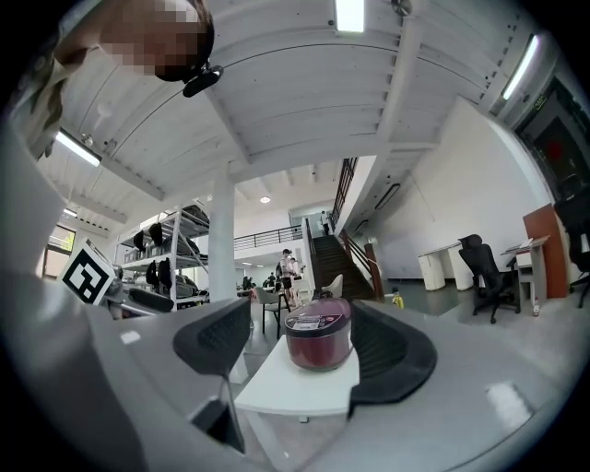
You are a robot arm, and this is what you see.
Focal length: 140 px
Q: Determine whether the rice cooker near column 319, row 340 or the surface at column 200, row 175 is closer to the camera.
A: Pretty sure it's the rice cooker near column 319, row 340.
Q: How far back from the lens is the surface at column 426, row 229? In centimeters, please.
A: The depth is 242.6 centimeters.
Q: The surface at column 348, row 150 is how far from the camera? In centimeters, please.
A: Roughly 172.8 centimeters.
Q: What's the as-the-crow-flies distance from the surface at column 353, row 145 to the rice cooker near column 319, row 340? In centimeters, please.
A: Roughly 214.3 centimeters in a straight line.
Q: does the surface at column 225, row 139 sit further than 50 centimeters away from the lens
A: Yes
